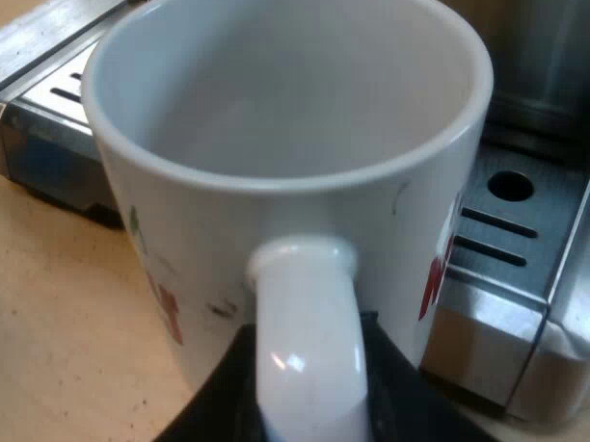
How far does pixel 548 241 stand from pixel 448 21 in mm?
126

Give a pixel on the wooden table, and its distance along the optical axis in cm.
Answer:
(48, 308), 28.4 cm

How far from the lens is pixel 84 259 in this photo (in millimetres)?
304

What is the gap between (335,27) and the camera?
6.02 inches

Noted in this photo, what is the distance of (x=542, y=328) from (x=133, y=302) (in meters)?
0.182

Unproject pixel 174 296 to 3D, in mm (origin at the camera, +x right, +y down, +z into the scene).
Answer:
(-26, 17, 130)

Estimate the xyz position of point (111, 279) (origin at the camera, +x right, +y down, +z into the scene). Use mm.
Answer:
(-91, 29, 294)

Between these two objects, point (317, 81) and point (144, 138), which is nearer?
point (144, 138)

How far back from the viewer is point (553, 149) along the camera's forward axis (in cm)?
26.9

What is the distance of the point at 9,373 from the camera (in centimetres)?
26.1

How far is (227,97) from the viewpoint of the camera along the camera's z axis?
16.6 cm

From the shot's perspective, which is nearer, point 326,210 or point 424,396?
point 424,396

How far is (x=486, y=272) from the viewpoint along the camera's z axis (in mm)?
220

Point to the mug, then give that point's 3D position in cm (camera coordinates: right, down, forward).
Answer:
(289, 115), at (-0.2, -3.1, 17.5)

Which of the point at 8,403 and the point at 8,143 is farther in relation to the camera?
the point at 8,143

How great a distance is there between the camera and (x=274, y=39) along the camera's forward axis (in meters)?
0.158

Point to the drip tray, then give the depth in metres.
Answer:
[501,231], 0.233 metres

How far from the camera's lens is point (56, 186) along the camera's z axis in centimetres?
30.9

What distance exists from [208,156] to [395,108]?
0.055 meters
